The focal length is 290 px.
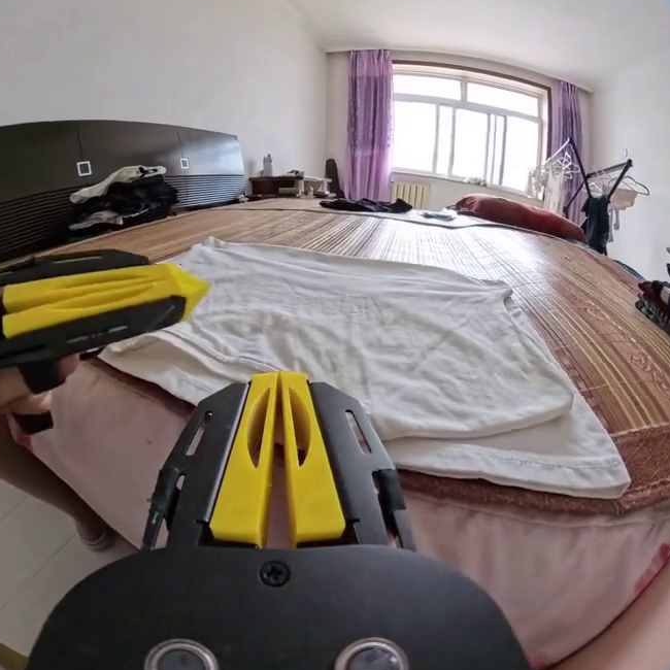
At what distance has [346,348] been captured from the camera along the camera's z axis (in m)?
0.301

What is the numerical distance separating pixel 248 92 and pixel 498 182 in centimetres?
358.8

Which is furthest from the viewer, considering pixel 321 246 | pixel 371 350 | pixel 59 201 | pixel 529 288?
pixel 59 201

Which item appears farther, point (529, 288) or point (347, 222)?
point (347, 222)

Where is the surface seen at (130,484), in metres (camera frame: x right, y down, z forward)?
(-0.167, 0.127, 0.184)

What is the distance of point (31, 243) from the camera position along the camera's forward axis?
32.95 inches

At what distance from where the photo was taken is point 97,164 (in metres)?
1.095

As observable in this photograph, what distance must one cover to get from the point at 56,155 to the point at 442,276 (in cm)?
179.0

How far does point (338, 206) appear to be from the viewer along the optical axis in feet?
5.124

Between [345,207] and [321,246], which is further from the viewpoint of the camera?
[345,207]

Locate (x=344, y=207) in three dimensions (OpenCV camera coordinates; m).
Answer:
(0.072, -0.706, 1.556)

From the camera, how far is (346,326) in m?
0.347

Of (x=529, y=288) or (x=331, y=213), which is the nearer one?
(x=529, y=288)

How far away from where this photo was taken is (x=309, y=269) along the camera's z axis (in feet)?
1.713

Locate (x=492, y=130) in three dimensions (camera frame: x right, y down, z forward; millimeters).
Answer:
(2443, -2944, 3399)

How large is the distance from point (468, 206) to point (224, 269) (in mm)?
1699

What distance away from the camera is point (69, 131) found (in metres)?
0.873

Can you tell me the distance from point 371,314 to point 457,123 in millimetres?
4772

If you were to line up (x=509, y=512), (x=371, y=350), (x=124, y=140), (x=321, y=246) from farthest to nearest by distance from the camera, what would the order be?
(x=124, y=140) → (x=321, y=246) → (x=371, y=350) → (x=509, y=512)

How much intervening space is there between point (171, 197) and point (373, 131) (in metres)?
3.688

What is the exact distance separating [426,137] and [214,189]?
340.0 cm

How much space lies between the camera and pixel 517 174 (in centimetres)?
355.3

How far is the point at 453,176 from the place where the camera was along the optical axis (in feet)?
12.794
